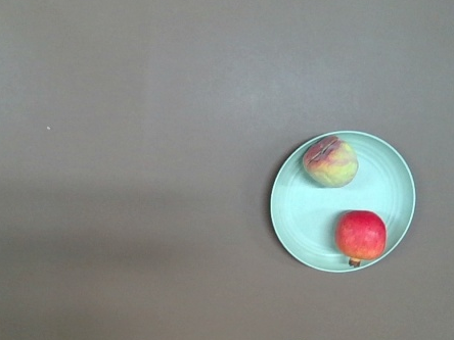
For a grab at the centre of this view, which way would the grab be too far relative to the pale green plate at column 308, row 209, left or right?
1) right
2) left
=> 2
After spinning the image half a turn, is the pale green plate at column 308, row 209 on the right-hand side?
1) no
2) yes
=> 1
